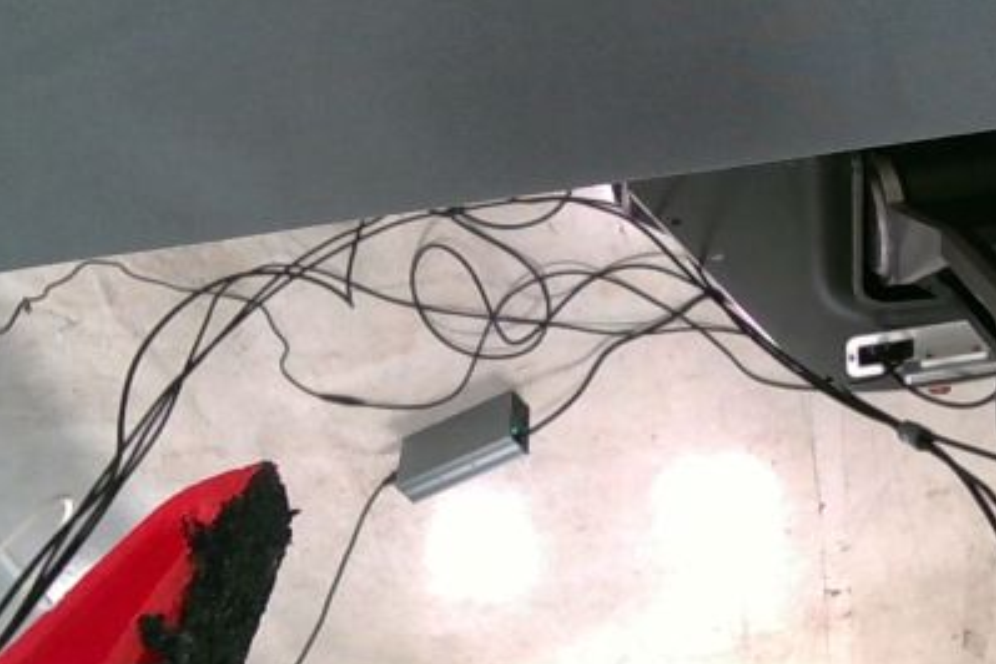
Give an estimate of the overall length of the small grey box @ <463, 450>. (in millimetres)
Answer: about 221 mm
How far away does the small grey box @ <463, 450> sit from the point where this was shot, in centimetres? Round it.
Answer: about 139 cm
